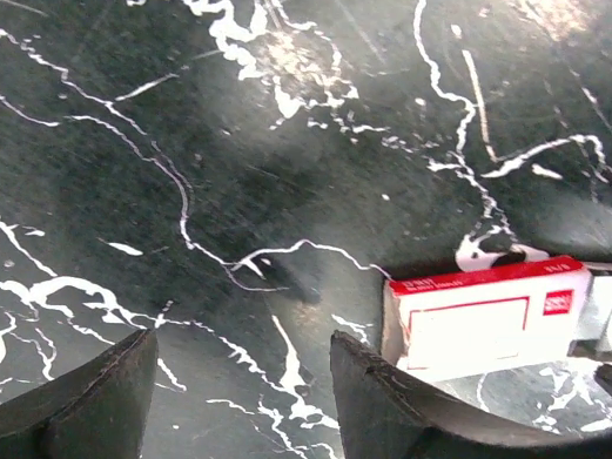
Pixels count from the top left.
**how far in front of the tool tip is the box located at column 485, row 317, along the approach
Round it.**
Still 1 centimetre.

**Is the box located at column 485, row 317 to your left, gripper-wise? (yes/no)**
no

